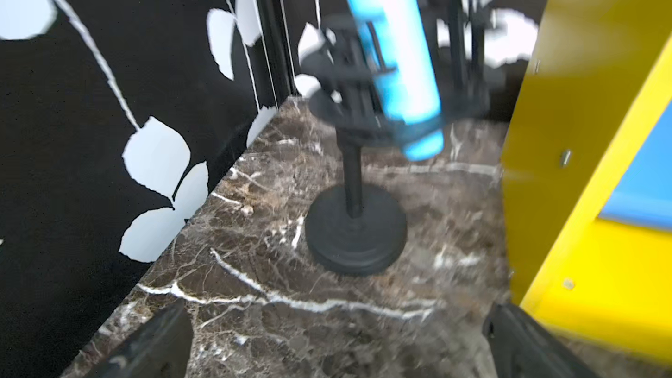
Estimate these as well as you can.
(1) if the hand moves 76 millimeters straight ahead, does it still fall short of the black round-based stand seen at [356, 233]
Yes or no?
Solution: Yes
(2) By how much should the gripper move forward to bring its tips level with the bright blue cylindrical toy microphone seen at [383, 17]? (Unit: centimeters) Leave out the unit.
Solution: 10.3
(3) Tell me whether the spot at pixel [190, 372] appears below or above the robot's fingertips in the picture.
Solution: Below
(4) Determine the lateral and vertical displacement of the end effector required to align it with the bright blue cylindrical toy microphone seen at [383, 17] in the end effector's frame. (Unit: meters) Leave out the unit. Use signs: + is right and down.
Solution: (+0.023, -0.070)
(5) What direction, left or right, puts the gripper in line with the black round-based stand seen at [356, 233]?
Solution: right
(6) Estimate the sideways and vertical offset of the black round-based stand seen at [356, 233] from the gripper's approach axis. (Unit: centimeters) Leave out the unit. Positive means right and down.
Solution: (+1.8, +12.7)
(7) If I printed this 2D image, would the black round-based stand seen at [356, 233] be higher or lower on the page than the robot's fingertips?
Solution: Higher
